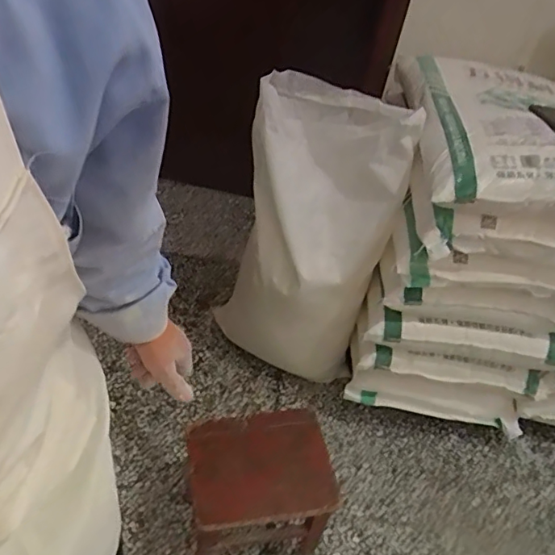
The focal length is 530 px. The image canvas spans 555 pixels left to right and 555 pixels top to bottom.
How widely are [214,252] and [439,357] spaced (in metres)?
0.858

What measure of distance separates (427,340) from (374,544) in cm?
48.6

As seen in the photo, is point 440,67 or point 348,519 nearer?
point 440,67

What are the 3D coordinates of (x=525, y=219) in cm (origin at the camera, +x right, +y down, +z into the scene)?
(44.0, -10.2, 94.0)

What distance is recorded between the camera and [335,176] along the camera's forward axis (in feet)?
3.826

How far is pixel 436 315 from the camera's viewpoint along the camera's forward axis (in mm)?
1186

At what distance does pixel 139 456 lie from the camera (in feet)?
4.196

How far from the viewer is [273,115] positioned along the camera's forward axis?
1.063 metres

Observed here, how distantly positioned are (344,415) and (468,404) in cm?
32.7

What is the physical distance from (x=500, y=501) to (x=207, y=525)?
81.7cm

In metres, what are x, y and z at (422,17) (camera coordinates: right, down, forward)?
(0.367, -0.659, 1.342)

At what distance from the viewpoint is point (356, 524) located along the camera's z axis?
49.06 inches

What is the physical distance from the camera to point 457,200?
0.947 m

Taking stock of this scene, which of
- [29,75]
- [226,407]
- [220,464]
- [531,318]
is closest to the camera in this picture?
[29,75]

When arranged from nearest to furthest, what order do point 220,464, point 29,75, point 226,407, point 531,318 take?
point 29,75
point 220,464
point 531,318
point 226,407

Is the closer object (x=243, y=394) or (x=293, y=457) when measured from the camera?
(x=293, y=457)

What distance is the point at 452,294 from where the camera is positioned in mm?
1132

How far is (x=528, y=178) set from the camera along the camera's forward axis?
0.929 m

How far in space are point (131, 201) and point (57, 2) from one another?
14.9 centimetres

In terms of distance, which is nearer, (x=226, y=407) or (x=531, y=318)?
(x=531, y=318)

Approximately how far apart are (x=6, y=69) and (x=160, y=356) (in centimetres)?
43.8

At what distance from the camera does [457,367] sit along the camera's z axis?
1.260 meters

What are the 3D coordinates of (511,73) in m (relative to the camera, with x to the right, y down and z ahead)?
(0.446, -0.389, 1.011)
